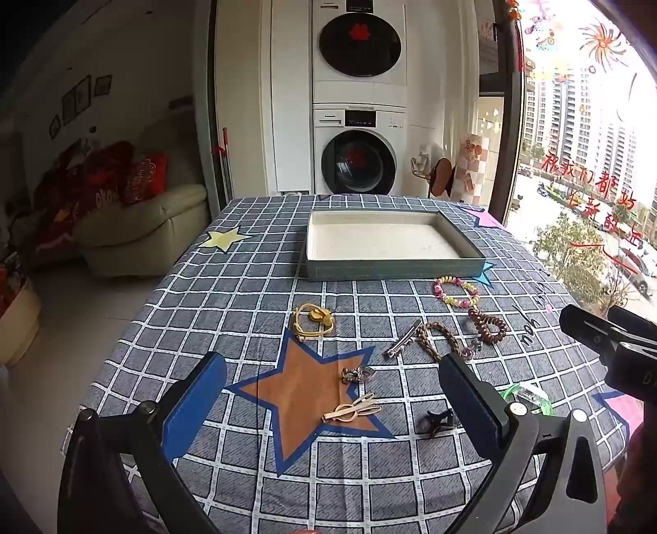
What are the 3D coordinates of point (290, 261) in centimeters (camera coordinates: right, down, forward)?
(-6.8, -3.2, 42.0)

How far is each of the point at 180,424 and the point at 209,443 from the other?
0.527 feet

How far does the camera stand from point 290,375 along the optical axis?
24.3 centimetres

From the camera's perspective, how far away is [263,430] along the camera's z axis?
192 millimetres

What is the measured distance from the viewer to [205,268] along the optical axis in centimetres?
40.6

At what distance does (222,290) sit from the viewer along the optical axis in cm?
35.8

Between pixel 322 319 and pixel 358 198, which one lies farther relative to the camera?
pixel 358 198

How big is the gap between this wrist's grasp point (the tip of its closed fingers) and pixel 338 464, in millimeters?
123

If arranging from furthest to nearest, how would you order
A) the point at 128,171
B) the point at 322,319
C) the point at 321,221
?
the point at 128,171 → the point at 321,221 → the point at 322,319

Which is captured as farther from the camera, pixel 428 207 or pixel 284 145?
pixel 284 145

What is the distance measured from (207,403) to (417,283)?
1.108 feet

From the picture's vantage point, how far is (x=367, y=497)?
14.4 centimetres

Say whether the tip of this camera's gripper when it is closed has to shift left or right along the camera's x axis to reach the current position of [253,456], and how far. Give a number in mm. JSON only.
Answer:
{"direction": "left", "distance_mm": 66}

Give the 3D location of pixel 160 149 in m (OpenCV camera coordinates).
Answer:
(-1.257, -0.965, 1.363)

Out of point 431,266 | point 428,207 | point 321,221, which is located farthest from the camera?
point 428,207

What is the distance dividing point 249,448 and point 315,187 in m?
1.67

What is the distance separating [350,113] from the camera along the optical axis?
1.33m

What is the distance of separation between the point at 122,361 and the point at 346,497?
30.4cm

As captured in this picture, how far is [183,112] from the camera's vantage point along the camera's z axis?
4.448 feet

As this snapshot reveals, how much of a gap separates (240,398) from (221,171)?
1363mm

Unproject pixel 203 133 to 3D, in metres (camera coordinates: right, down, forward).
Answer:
(-0.727, -0.835, 1.125)

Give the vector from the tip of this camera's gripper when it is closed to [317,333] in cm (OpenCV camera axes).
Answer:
(-1.6, 2.4, 15.1)

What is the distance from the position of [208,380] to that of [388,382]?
191 millimetres

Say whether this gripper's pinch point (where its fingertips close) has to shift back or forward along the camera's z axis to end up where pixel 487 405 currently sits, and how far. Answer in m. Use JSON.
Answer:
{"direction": "back", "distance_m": 0.066}

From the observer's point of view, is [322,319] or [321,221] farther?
[321,221]

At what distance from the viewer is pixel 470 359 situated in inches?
9.72

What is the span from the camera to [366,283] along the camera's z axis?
37.0cm
